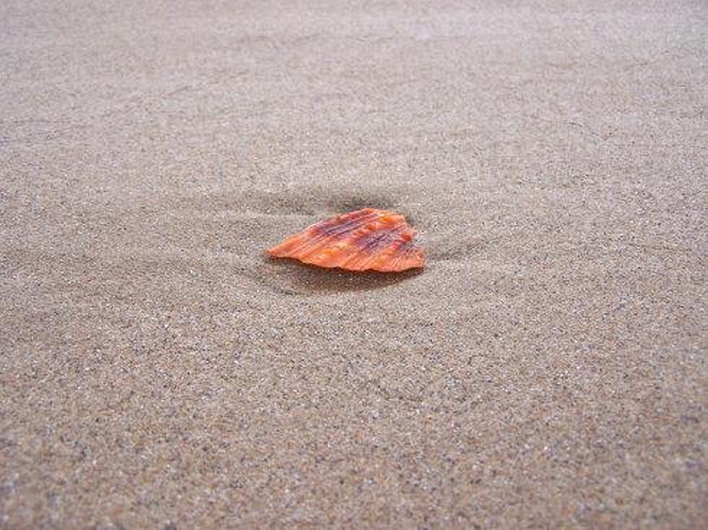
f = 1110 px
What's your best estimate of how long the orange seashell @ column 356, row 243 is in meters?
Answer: 0.040 m
